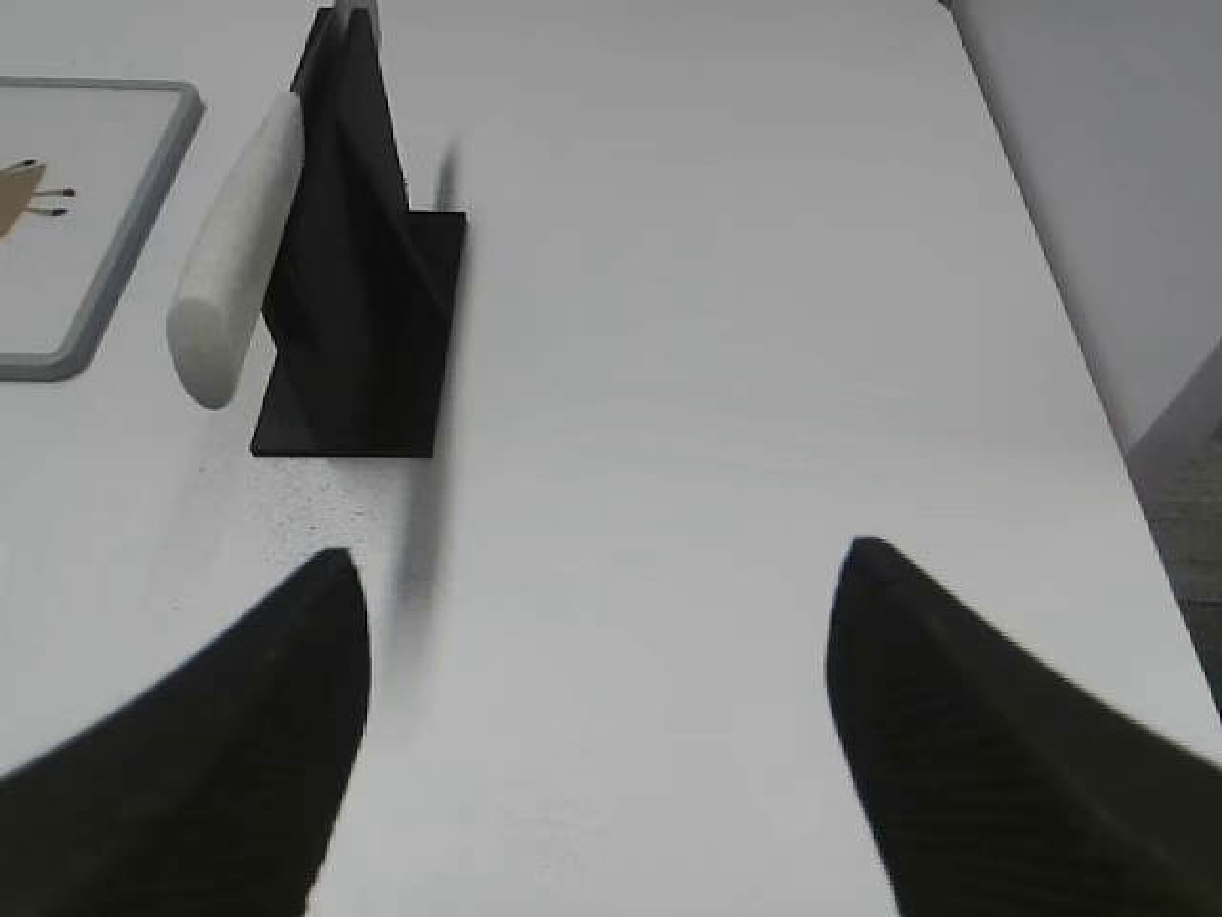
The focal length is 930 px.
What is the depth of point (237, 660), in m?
0.089
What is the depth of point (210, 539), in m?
0.381
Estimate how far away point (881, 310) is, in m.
0.459
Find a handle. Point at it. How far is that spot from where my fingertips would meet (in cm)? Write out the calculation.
Where the fingertips would meet: at (605, 619), depth ≈ 12.1 cm
Handle: at (222, 285), depth ≈ 26.0 cm
Forward = object depth − fingertip depth = 26.0 − 12.1 = 13.9 cm
Right of the fingertips ≈ -10.7 cm
Down from the fingertips ≈ -6.3 cm
Total distance = √(forward² + right² + down²) = √(13.9² + (-10.7)² + (-6.3)²) = 18.6 cm
